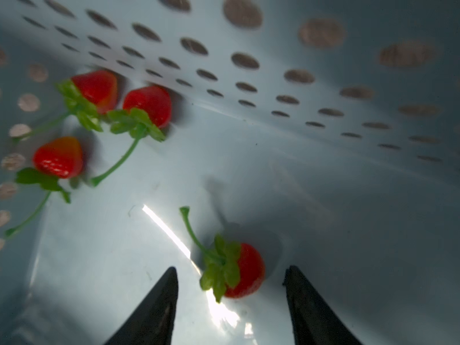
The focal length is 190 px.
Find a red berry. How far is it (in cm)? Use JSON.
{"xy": [58, 157], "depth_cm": 10.3}
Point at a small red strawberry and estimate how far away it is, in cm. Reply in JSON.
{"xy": [145, 115], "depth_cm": 8.9}
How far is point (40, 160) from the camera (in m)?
0.103
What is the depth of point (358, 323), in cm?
10.1
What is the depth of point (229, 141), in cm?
10.5
